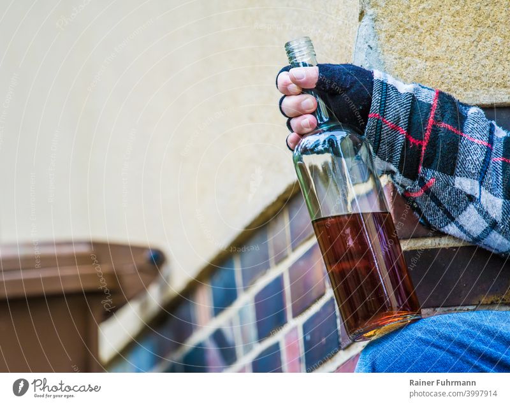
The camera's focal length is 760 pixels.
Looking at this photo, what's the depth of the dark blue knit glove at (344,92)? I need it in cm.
roughly 74.9 centimetres
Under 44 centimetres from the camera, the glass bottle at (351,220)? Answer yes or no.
no
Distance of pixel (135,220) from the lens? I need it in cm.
roughly 95.5 centimetres
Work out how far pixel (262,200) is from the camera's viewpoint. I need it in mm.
roughly 951 millimetres
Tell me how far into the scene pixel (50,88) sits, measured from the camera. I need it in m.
roughly 0.893 metres
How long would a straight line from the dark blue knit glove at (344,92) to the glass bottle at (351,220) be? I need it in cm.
roughly 12.8 centimetres
